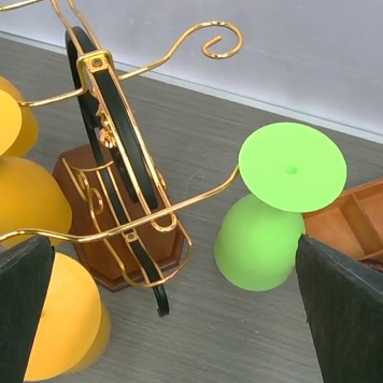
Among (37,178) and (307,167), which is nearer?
(307,167)

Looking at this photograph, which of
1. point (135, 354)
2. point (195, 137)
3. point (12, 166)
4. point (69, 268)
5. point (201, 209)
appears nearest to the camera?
point (69, 268)

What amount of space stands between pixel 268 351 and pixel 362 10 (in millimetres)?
422

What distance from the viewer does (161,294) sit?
17.40 inches

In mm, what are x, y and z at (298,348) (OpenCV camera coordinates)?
(128, 187, 505)

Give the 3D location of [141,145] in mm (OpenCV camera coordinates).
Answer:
(-35, -32, 293)

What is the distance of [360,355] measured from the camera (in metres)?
0.098

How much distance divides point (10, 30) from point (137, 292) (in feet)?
1.676

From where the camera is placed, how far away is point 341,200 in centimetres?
56.4

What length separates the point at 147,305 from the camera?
20.36 inches

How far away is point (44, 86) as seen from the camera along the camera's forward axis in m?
0.664

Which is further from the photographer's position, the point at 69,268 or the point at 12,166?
the point at 12,166

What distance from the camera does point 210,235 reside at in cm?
56.3

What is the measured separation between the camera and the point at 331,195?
0.289m

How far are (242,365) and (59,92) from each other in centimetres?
47.7

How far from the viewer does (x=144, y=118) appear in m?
0.646

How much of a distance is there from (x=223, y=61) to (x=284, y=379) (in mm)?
447
